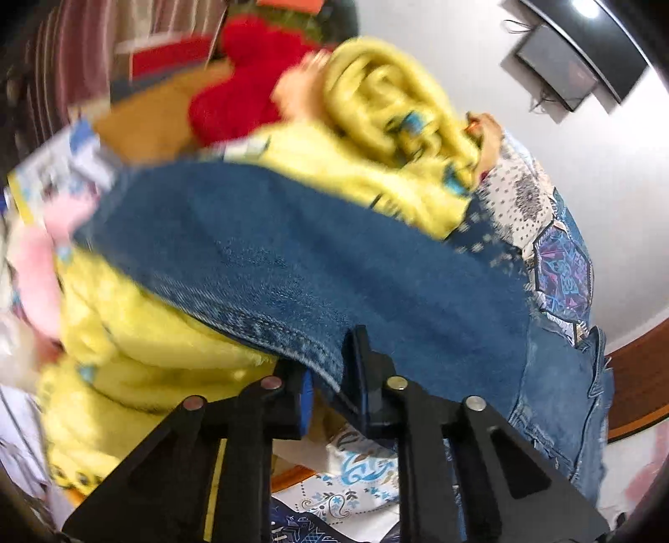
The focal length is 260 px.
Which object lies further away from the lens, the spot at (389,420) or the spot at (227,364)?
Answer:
spot at (227,364)
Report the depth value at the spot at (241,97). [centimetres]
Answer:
20.0
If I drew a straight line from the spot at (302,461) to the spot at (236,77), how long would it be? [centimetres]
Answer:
34.5
